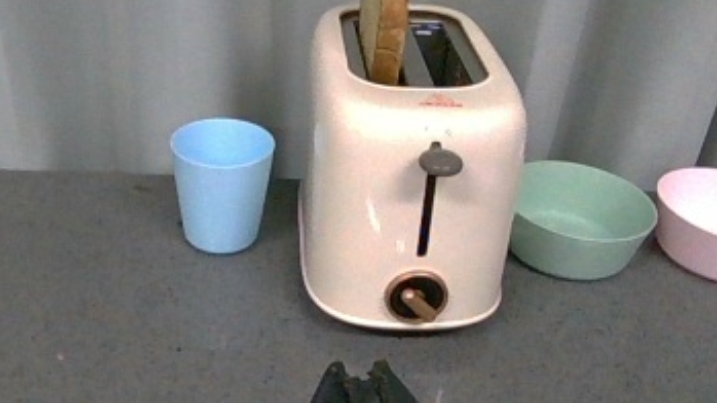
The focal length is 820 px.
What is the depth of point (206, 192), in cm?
59.4
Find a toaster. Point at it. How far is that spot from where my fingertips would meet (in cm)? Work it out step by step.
Where the fingertips would meet: pixel (343, 392), depth ≈ 10.2 cm
Toaster: pixel (411, 171), depth ≈ 47.3 cm
Forward = object depth - fingertip depth = 47.3 - 10.2 = 37.1 cm
Right of the fingertips ≈ 7.2 cm
Down from the fingertips ≈ -4.9 cm
Distance = √(forward² + right² + down²) = √(37.1² + 7.2² + (-4.9)²) = 38.1 cm
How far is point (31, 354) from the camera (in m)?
0.525
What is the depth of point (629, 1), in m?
0.678
